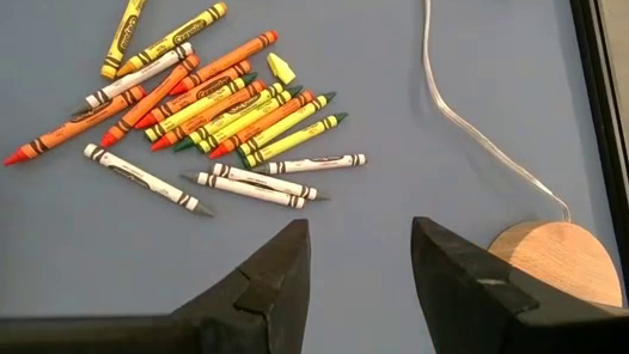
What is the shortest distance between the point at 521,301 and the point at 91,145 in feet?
0.86

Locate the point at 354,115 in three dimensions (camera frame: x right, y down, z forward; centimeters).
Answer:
(3.3, -5.0, 32.0)

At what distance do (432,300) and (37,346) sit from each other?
0.248ft

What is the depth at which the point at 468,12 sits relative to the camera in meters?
0.37

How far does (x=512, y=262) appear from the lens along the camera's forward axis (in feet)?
1.03

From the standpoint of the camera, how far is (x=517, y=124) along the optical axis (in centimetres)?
37.2

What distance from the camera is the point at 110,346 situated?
0.120ft

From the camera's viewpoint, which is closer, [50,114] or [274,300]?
[274,300]

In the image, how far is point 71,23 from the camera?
0.861ft

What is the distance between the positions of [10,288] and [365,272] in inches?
9.13

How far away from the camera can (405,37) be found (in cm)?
34.4

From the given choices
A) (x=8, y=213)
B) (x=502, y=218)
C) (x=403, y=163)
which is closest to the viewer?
(x=8, y=213)

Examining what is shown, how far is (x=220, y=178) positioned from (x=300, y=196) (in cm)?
6.0

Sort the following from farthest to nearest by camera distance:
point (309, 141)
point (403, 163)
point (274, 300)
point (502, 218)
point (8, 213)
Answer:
point (502, 218), point (403, 163), point (309, 141), point (8, 213), point (274, 300)

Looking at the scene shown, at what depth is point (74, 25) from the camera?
0.863 ft

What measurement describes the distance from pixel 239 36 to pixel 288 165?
0.10 m

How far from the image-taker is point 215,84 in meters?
0.28

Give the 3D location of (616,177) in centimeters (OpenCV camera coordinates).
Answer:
(31.8, 0.1, 39.9)

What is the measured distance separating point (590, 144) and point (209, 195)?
388 millimetres

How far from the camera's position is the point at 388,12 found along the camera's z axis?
34.2cm

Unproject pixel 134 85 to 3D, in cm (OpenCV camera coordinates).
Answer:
(-12.2, -6.2, 26.7)

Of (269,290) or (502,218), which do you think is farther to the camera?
(502,218)

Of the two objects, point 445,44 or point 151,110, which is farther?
point 445,44
